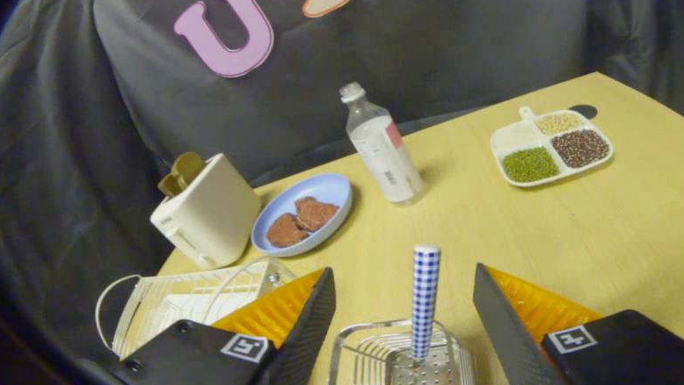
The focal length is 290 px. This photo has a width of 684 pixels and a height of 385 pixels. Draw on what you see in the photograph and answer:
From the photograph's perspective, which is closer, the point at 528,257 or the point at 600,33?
the point at 528,257

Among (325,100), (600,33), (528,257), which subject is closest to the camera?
(528,257)

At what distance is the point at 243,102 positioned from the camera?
2.624 ft

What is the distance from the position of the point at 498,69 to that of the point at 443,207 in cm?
44.8

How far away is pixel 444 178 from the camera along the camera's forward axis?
0.410 metres

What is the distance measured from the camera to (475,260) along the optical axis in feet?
0.868

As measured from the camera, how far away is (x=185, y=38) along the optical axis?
26.64 inches

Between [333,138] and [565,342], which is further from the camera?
[333,138]

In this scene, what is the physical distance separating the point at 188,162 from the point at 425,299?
0.570 metres

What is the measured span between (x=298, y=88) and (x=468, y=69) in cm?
44.9

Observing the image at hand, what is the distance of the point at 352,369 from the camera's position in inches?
8.82

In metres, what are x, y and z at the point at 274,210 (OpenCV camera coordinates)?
(-0.139, 0.044, 0.579)

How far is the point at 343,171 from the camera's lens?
1.955 ft

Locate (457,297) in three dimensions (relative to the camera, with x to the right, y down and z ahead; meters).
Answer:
(0.102, 0.118, 0.241)

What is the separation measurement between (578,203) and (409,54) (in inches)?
21.50

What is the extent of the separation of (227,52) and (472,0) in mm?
671

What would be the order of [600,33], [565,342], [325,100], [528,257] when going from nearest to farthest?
[565,342], [528,257], [600,33], [325,100]

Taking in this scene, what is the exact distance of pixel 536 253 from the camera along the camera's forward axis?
22.8 cm

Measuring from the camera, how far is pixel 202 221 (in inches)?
18.53

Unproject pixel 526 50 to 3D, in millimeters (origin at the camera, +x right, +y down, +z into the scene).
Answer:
(394, -359, 465)

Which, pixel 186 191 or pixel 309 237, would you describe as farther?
pixel 186 191

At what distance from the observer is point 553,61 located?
0.444m

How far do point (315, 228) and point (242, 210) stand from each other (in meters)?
0.224
